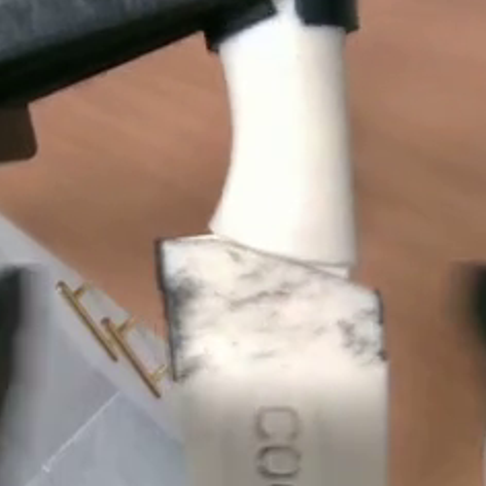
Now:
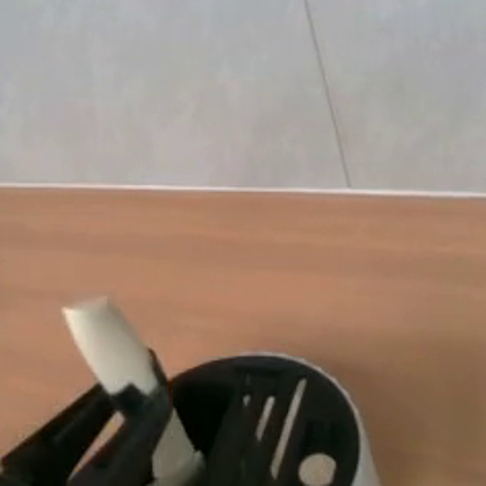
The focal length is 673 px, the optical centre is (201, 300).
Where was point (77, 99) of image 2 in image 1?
out of view
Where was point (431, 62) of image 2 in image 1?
out of view
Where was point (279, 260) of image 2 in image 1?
out of view
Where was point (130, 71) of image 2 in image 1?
out of view
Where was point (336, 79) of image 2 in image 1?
out of view
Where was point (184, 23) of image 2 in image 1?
out of view
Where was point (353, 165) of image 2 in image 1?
out of view
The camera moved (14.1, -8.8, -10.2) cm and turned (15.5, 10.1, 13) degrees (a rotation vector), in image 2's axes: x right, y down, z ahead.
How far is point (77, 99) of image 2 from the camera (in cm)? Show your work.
Match in image 1: out of view, so can't triangulate
Depth ~ 88.3 cm
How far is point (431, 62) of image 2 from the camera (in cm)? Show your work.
Match in image 1: out of view, so can't triangulate
Depth ~ 62.9 cm
